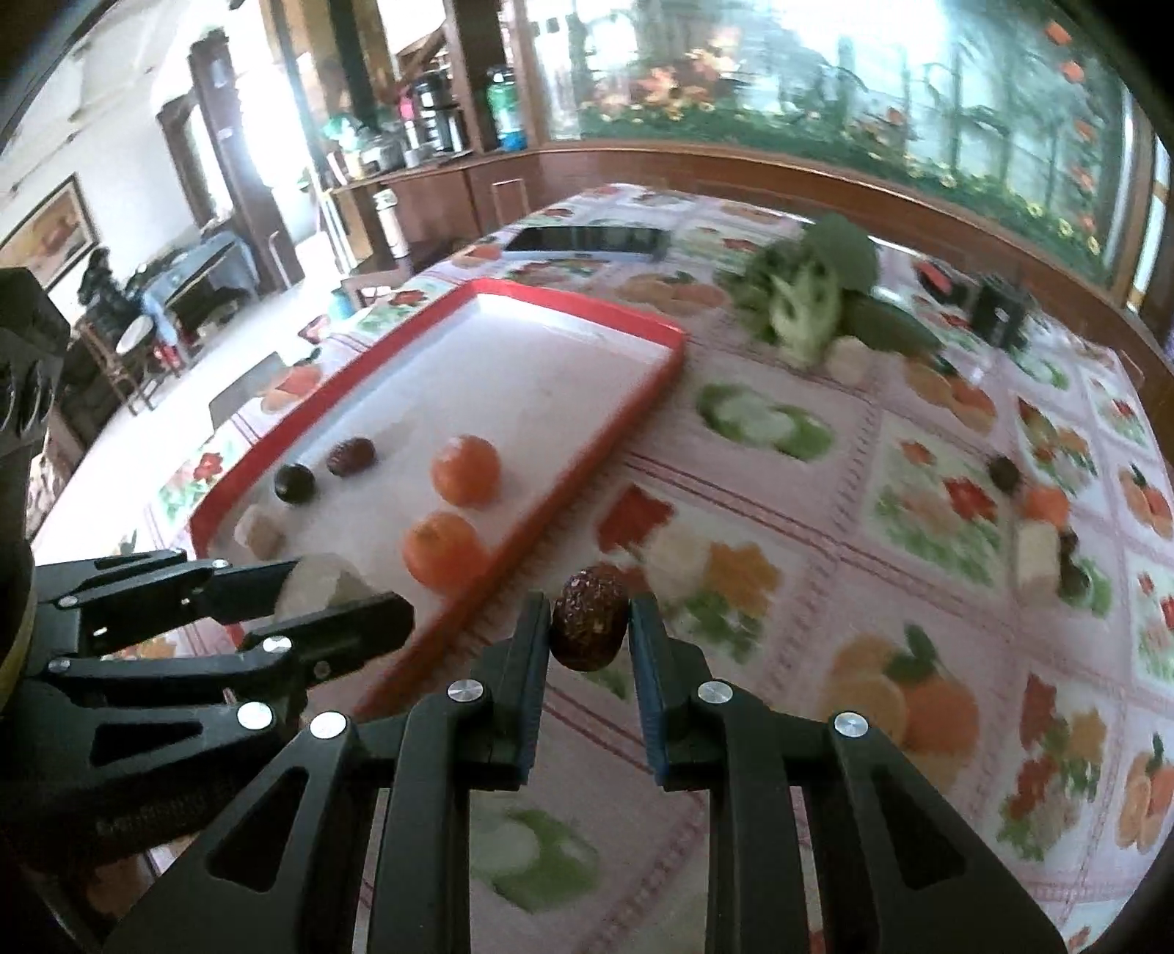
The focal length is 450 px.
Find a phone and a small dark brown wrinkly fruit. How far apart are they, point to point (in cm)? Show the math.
Phone: pixel (617, 243), depth ≈ 40.1 cm
Small dark brown wrinkly fruit: pixel (588, 624), depth ≈ 11.0 cm
Difference across the image ≈ 28.0 cm
Depth difference = 40.1 - 11.0 = 29.1 cm
Straight-line distance = √(difference across the image² + depth difference²) = √(28.0² + 29.1²) = 40.4 cm
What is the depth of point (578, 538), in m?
0.208
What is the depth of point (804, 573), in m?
0.182
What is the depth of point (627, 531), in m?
0.208
